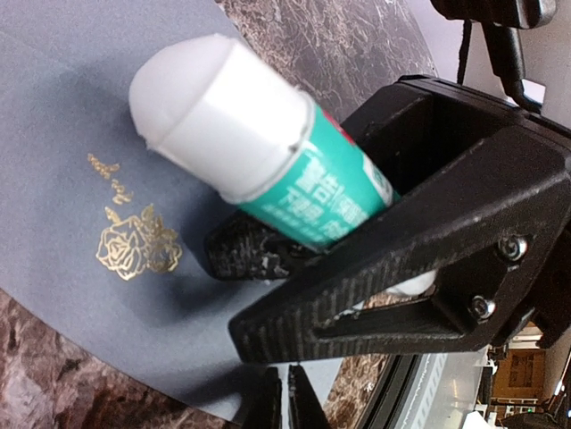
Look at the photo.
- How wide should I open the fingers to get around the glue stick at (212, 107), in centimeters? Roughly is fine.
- 2 centimeters
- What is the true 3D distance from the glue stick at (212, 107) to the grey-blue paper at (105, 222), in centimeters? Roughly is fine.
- 4 centimeters
